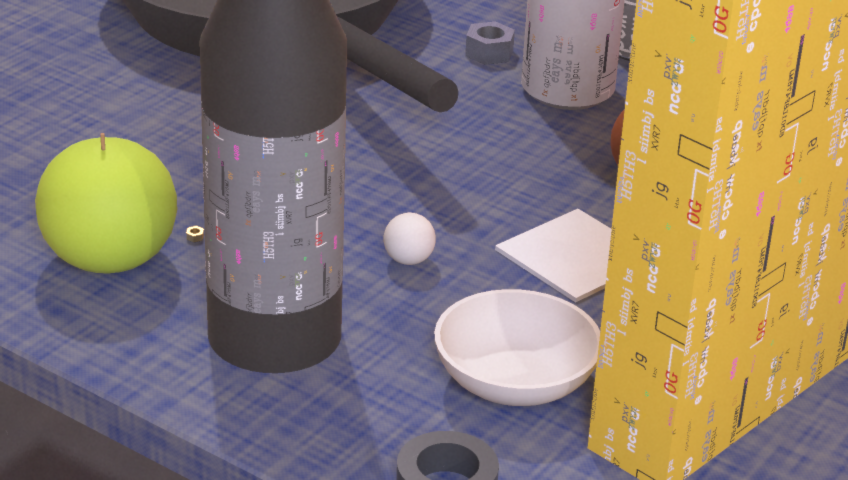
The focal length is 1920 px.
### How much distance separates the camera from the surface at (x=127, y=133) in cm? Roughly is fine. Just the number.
127

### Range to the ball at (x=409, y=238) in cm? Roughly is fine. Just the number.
114

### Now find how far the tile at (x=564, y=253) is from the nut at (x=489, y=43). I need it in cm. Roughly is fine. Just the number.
25

